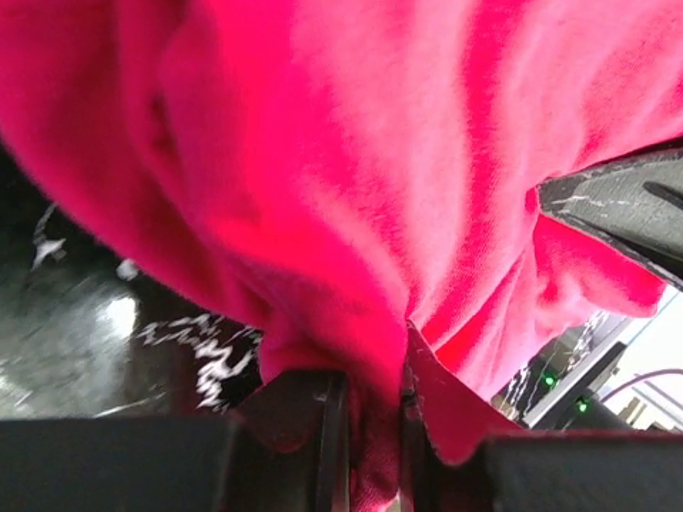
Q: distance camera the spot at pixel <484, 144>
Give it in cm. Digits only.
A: 11.9
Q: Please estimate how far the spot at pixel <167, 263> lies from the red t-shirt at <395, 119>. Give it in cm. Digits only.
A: 5.1
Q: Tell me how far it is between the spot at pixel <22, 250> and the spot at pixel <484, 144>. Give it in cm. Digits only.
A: 9.1
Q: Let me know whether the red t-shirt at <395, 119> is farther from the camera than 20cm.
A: No
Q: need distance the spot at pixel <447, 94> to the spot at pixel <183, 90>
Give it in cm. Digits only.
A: 4.9
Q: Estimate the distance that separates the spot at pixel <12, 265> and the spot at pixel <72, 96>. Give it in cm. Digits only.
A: 3.2
